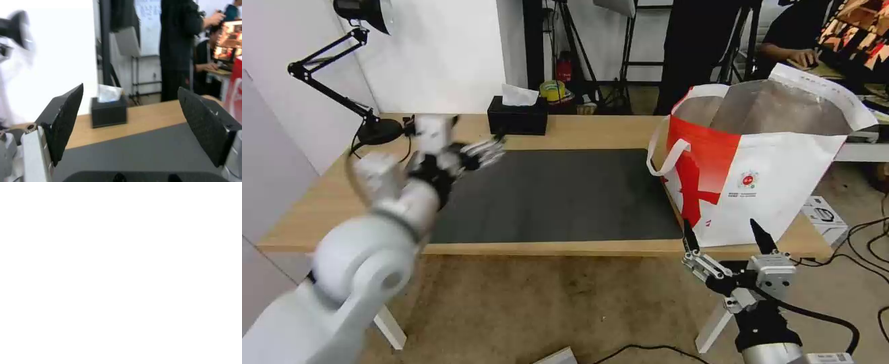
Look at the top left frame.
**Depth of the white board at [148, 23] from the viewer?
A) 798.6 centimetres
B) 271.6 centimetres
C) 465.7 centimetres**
B)

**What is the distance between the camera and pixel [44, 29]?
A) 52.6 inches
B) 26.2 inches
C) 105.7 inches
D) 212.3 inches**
B)

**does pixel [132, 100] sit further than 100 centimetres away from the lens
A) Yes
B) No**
A)

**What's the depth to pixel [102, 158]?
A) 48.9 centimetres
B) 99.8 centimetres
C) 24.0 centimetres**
A)

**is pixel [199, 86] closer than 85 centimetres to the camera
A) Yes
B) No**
B)

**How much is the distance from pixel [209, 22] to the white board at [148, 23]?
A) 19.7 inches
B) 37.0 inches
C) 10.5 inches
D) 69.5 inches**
D)

